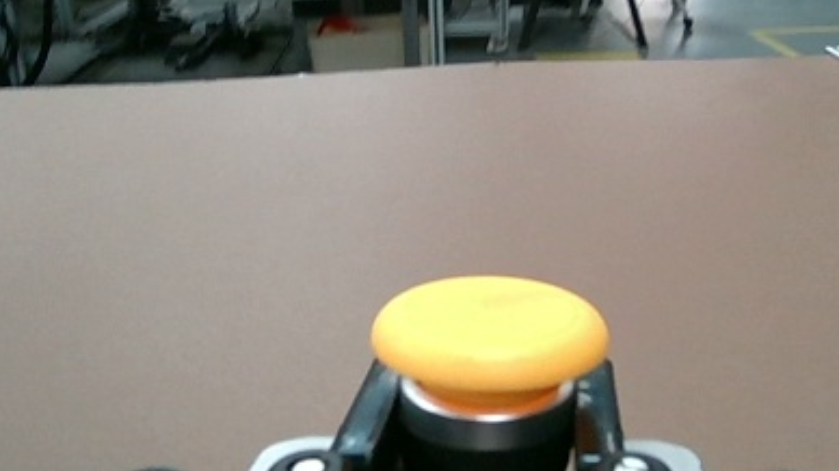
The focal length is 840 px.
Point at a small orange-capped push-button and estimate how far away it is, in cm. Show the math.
Pixel: (489, 344)
Edge pixels: (375, 345), (606, 345)
Size in pixels = 606 - 375 = 231 px
Actual size ~ 3.6 cm
Distance from the camera = focal length * actual size / size in pixels = 840 * 3.6 / 231 = 13.1 cm
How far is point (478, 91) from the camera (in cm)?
61.5
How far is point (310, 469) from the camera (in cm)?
11.8
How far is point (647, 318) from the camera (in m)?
0.34
